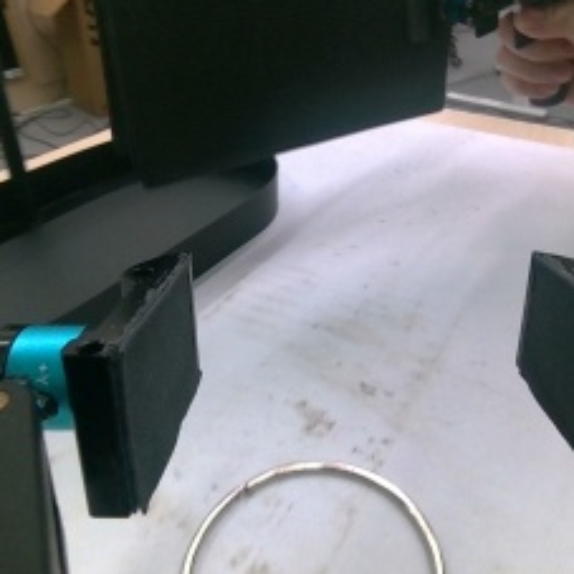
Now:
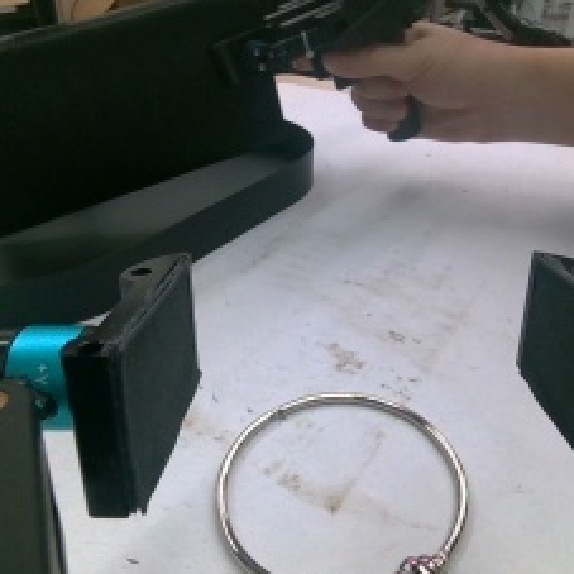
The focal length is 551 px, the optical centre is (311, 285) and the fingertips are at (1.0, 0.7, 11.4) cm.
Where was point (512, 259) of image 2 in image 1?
[485, 290]
